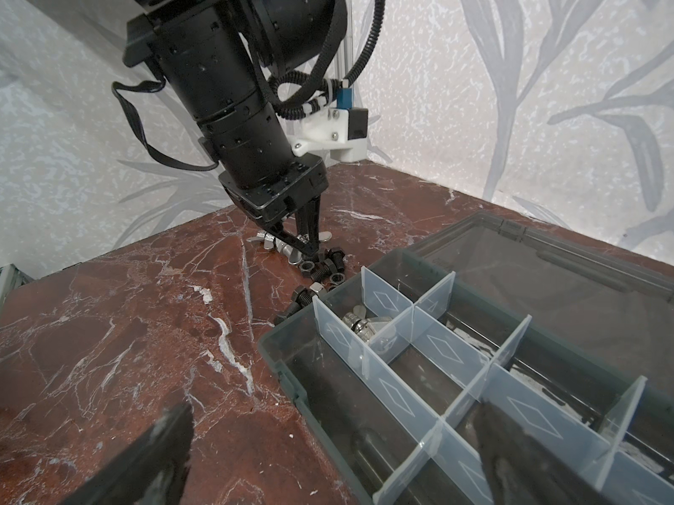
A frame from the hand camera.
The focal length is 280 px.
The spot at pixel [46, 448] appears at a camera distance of 24.3 cm.
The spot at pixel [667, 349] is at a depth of 27.7 cm.
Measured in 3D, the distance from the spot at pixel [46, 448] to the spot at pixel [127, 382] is 7.0 cm.
